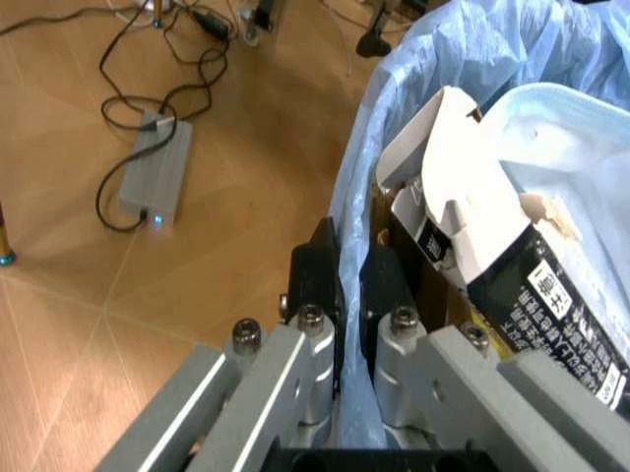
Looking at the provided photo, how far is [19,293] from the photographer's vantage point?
68.3cm

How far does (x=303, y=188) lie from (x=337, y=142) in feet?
0.83

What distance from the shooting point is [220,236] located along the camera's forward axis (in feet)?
2.97

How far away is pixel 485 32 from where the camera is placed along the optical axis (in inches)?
4.88

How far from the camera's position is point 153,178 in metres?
0.86

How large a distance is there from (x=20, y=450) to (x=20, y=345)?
0.507ft

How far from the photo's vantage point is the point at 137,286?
2.541ft

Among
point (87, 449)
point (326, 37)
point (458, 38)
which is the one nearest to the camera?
point (458, 38)

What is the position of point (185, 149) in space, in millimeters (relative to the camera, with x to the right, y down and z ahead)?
(-369, -194, 931)

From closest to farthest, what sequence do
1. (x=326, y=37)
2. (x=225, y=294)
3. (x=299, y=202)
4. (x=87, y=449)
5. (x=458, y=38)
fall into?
1. (x=458, y=38)
2. (x=87, y=449)
3. (x=225, y=294)
4. (x=299, y=202)
5. (x=326, y=37)

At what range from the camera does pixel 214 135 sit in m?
1.04

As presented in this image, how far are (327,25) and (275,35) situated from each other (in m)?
0.33

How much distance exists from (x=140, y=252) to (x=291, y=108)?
679 millimetres

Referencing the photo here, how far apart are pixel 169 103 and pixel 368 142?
1.08 meters

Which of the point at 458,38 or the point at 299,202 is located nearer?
the point at 458,38

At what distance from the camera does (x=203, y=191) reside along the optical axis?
3.083 ft

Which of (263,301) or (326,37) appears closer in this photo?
(263,301)

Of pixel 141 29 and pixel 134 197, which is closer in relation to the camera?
pixel 134 197

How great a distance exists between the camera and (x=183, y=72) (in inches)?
43.19

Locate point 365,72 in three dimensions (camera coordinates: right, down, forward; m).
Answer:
(0.257, -0.592, 1.512)

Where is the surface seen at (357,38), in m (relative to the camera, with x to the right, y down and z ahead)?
(0.236, -0.764, 1.622)

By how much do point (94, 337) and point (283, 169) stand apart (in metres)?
0.64

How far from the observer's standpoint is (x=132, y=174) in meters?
0.84
